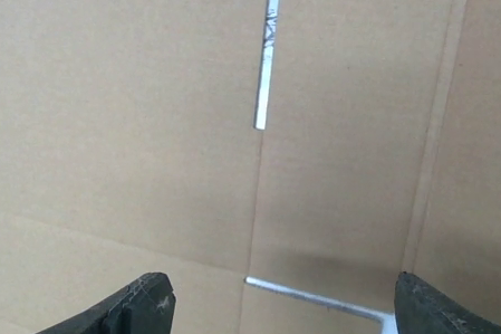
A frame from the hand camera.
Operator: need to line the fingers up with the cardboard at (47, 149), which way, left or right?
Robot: Left, as far as I can tell.
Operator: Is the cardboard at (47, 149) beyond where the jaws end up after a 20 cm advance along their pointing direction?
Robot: Nope.
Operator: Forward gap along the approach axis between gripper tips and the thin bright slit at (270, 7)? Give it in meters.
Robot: 0.090 m forward.
